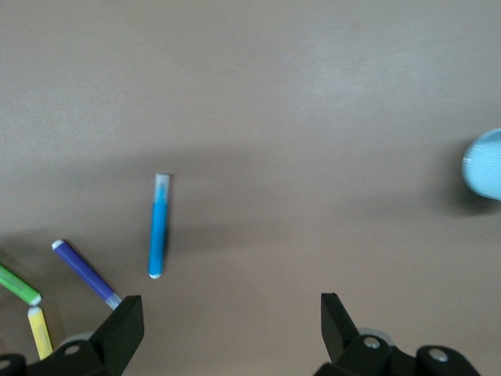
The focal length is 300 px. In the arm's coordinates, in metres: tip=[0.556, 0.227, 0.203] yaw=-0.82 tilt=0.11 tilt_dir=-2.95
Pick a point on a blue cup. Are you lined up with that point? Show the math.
Blue cup: pixel (482, 156)
Going straight down, the gripper lands at: (251, 203)
Gap right in the image ≈ 0.252 m
Gap up in the image ≈ 0.059 m
Image right, in the arm's axes = (cos(yaw), sin(yaw)) = (cos(-0.82), sin(-0.82)) = (0.682, -0.731)
Image up, in the arm's axes = (-sin(yaw), cos(yaw)) = (0.731, 0.682)
Move = gap right × image right + gap up × image up = 0.252 × (0.682, -0.731) + 0.059 × (0.731, 0.682) = (0.215, -0.144) m
Target = tip + move = (0.556, 0.227) + (0.215, -0.144) = (0.771, 0.083) m
Length of the move = √(0.215² + (-0.144)²) = 0.259 m
Lined up (within 0.02 m)? 0.259 ≥ 0.02, so no
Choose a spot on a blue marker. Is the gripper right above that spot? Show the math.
Blue marker: pixel (159, 218)
Going straight down, the gripper lands at: (251, 203)
Gap right in the image ≈ -0.110 m
Gap up in the image ≈ -0.017 m
Image right, in the arm's axes = (cos(yaw), sin(yaw)) = (cos(-0.82), sin(-0.82)) = (0.682, -0.731)
Image up, in the arm's axes = (-sin(yaw), cos(yaw)) = (0.731, 0.682)
Move = gap right × image right + gap up × image up = -0.110 × (0.682, -0.731) + (-0.017) × (0.731, 0.682) = (-0.087, 0.069) m
Target = tip + move = (0.556, 0.227) + (-0.087, 0.069) = (0.469, 0.296) m
Length of the move = √((-0.087)² + 0.069²) = 0.111 m
Lined up (within 0.02 m)? 0.111 ≥ 0.02, so no
